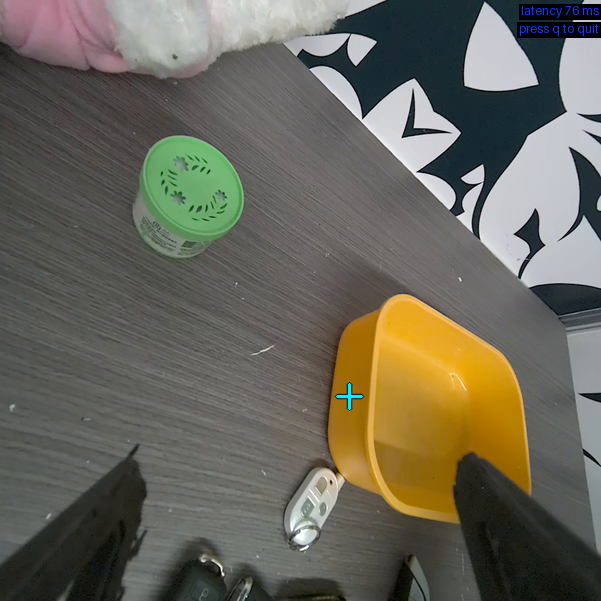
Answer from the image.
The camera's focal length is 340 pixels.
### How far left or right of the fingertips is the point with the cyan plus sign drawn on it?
4.5 centimetres to the right.

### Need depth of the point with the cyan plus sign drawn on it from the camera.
27.7 centimetres.

